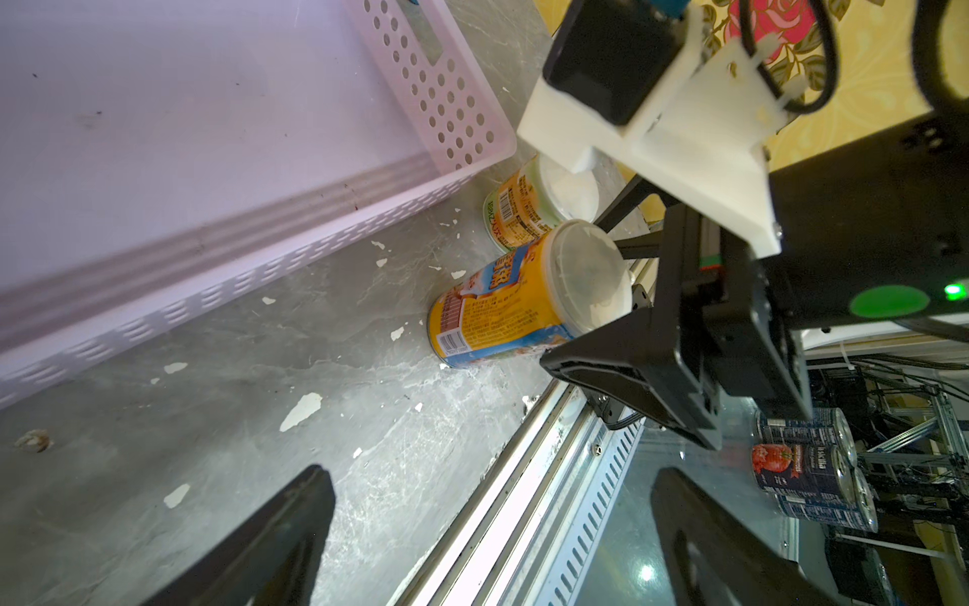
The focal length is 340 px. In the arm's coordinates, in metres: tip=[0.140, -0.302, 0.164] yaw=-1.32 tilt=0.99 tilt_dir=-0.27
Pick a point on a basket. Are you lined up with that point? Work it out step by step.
Basket: pixel (220, 137)
Where the gripper would land if lowered straight down: (336, 451)
Gap right in the picture ≈ -0.097 m
Gap up in the picture ≈ 0.179 m
Picture right, in the arm's axes = (cos(yaw), sin(yaw)) = (cos(-1.32), sin(-1.32)) = (0.248, -0.969)
Picture up, in the arm's axes = (-sin(yaw), cos(yaw)) = (0.969, 0.248)
Move = gap right · picture right + gap up · picture up = -0.097 · (0.248, -0.969) + 0.179 · (0.969, 0.248) = (0.149, 0.138) m
Target = tip + move = (0.140, -0.302) + (0.149, 0.138) = (0.289, -0.164) m
Length of the move = √(0.149² + 0.138²) = 0.203 m
Lined up (within 0.02 m)? 0.203 ≥ 0.02, so no
